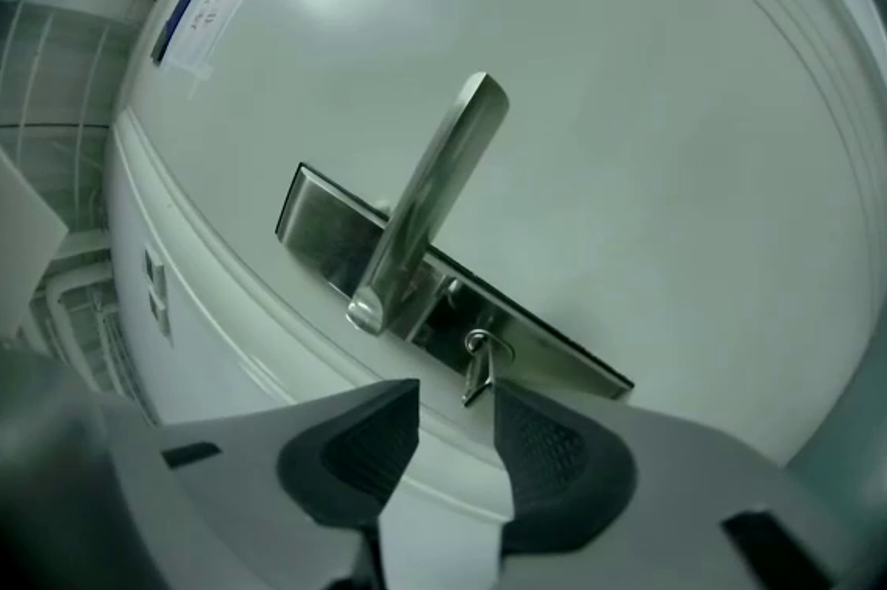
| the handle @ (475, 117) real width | 21 mm |
